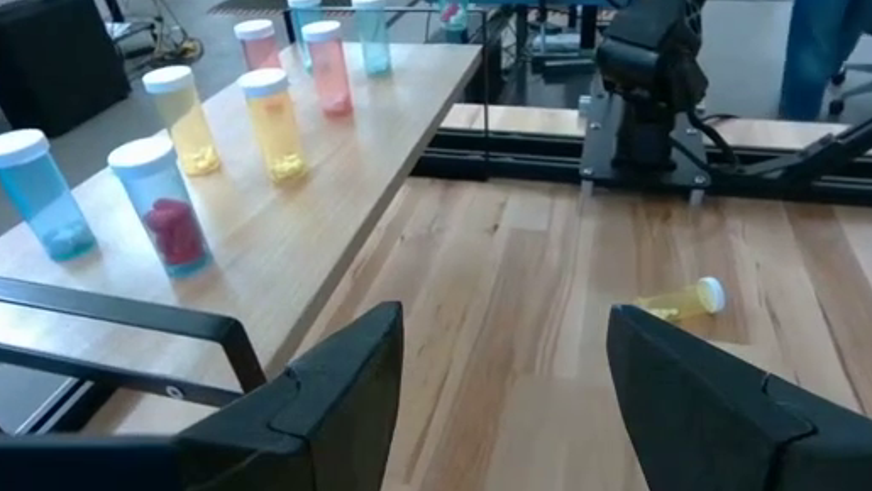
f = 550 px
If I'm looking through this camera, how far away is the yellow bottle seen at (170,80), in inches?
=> Around 12.1 in.
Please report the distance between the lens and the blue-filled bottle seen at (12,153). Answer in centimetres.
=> Around 24.1 cm.
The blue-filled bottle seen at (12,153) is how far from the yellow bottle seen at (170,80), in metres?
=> Around 0.090 m.
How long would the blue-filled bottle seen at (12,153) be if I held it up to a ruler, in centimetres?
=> Around 6.3 cm.
